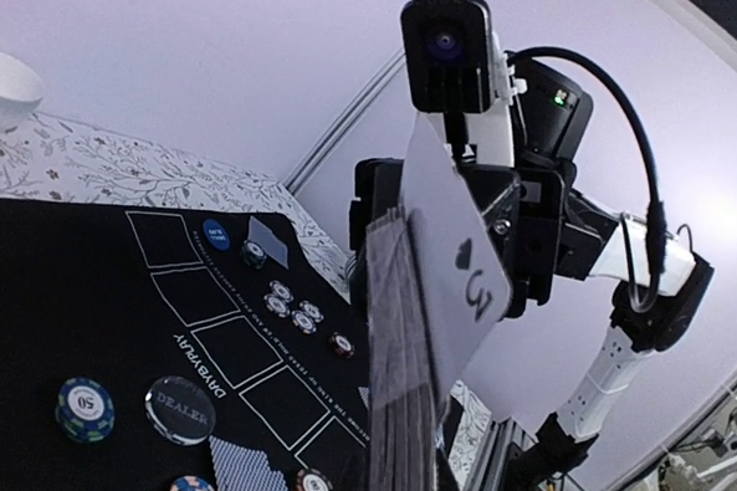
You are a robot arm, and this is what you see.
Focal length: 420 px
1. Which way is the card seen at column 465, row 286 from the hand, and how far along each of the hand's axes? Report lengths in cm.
1.3 centimeters right, then 4.7 centimeters up, then 0.6 centimeters forward.
